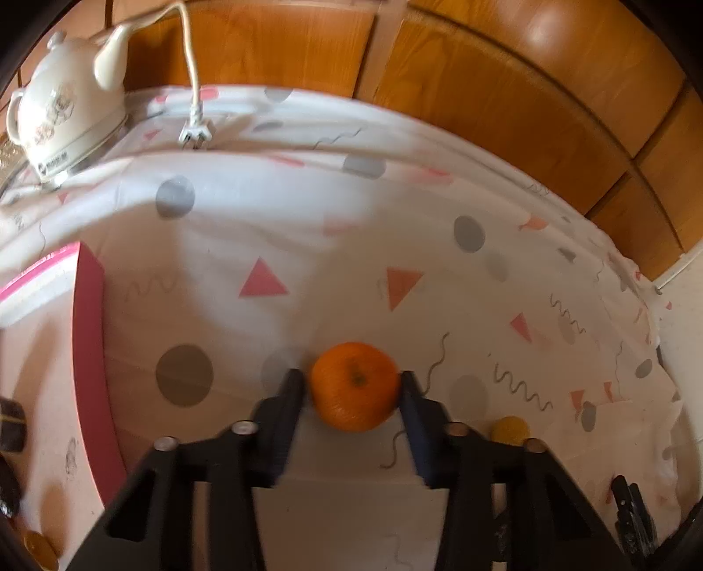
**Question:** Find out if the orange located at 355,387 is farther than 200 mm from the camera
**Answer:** no

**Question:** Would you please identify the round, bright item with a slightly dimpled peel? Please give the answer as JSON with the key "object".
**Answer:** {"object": "orange"}

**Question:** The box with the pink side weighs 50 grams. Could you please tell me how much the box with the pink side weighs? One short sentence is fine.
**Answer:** The box with the pink side weighs 50 grams.

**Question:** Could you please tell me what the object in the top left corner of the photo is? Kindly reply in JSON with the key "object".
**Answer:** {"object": "electric kettle"}

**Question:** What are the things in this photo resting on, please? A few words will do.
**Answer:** A white patterned tablecloth

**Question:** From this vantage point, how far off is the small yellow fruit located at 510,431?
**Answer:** about 120 mm

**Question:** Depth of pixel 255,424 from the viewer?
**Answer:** about 77 mm

